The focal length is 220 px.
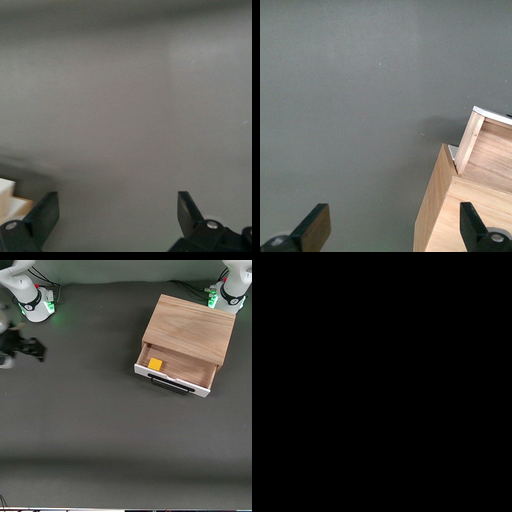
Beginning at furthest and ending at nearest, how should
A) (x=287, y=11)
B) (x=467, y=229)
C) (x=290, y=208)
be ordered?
1. (x=290, y=208)
2. (x=287, y=11)
3. (x=467, y=229)

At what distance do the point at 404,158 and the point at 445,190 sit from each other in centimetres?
20.9

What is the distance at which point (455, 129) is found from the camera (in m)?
0.553

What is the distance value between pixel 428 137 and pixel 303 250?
1.564 feet

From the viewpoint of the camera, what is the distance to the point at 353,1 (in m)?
0.531

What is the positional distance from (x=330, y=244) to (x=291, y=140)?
339mm

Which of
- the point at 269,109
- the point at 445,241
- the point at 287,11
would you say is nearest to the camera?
the point at 445,241

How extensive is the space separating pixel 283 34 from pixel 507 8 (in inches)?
20.87

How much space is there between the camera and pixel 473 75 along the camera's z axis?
1.702ft

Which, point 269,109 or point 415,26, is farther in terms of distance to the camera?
point 269,109

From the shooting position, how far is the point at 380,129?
585mm

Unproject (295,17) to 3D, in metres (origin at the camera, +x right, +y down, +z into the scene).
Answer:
(-0.213, -0.259, 0.560)

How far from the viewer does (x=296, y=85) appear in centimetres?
59.7

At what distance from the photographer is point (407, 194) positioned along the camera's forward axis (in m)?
0.612

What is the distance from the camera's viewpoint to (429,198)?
0.517 m

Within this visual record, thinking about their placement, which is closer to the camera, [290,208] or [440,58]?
[440,58]

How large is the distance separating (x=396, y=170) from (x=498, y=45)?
0.401m

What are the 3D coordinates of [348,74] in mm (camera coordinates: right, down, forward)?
(-92, -127, 568)

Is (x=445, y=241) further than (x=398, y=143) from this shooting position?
No

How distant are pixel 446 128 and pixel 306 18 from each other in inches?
16.90

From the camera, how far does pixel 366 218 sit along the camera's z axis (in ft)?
2.129

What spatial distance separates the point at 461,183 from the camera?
364 millimetres

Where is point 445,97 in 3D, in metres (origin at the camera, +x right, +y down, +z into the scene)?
(0.147, -0.070, 0.540)
